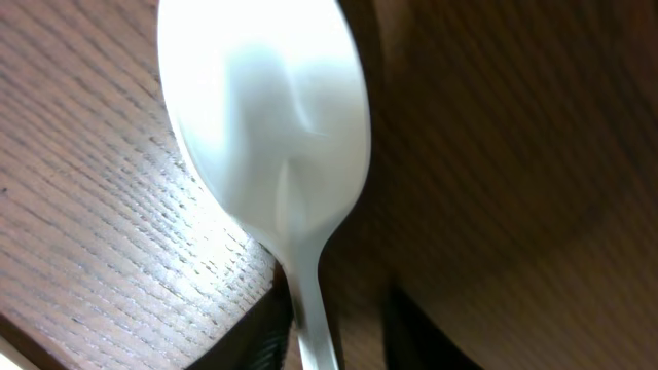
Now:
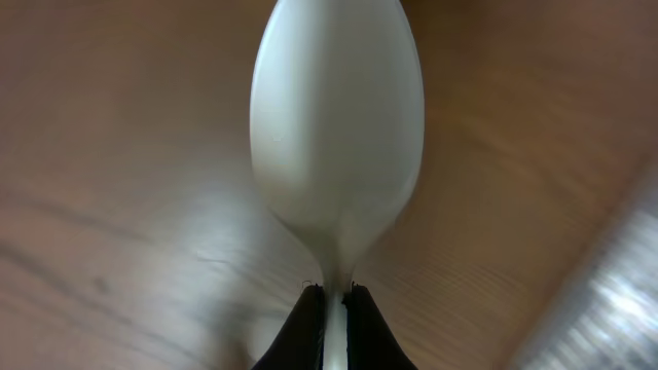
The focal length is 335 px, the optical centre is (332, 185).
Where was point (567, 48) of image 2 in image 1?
out of view
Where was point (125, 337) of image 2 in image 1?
out of view
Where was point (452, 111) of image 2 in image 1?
out of view
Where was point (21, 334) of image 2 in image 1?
out of view
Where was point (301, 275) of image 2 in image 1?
out of view
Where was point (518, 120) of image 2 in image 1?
out of view
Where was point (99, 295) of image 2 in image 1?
out of view
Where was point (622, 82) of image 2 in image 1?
out of view
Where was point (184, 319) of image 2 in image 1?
out of view
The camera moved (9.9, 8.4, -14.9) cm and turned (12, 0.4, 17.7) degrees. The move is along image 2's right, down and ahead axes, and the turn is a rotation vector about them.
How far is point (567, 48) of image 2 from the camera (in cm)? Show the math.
In image 1: out of view, so can't triangulate
Depth ≈ 25.4 cm
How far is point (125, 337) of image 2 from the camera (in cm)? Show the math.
In image 1: out of view, so can't triangulate
Depth ≈ 26.0 cm
